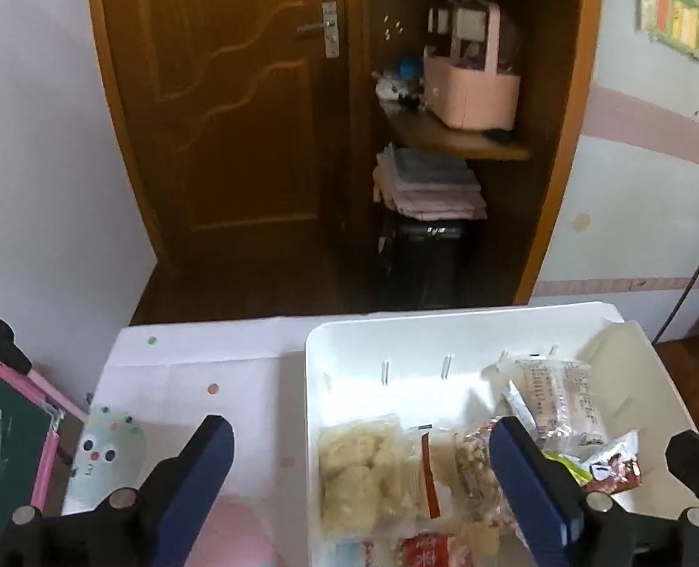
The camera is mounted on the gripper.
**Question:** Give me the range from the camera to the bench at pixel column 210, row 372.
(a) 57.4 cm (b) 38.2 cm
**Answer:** b

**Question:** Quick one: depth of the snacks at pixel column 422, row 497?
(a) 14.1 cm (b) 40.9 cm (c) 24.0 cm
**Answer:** c

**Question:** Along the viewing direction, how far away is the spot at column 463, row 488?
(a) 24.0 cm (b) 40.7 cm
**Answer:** a

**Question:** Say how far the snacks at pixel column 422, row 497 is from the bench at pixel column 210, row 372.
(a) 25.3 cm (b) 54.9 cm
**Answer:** a

